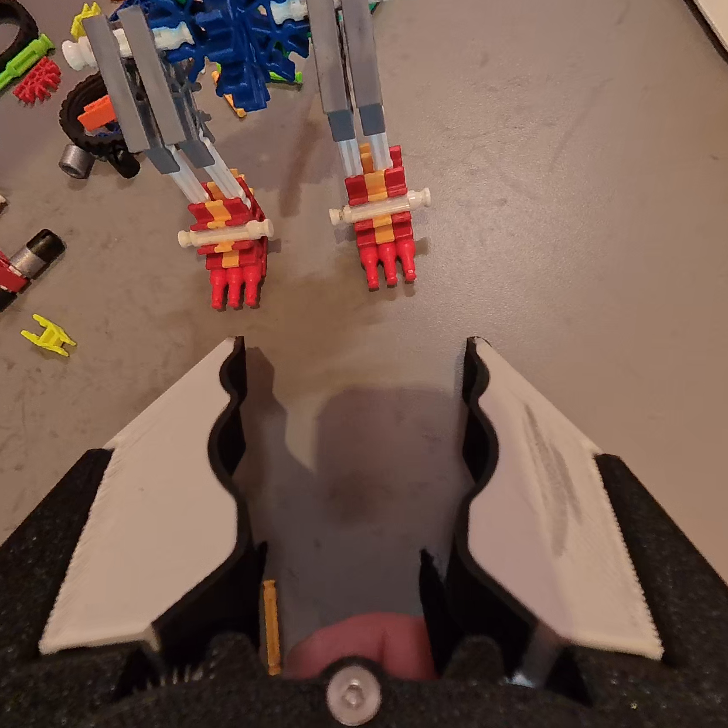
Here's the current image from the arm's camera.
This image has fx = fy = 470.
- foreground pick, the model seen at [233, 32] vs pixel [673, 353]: The model seen at [233, 32]
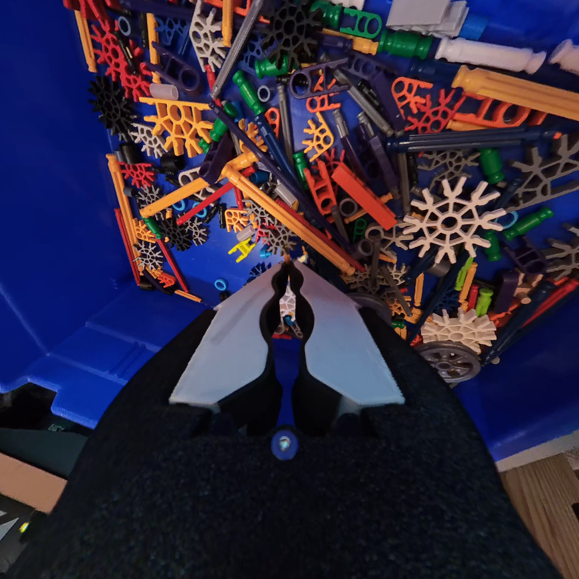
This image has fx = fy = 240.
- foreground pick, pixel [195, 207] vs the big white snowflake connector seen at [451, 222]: The big white snowflake connector seen at [451, 222]
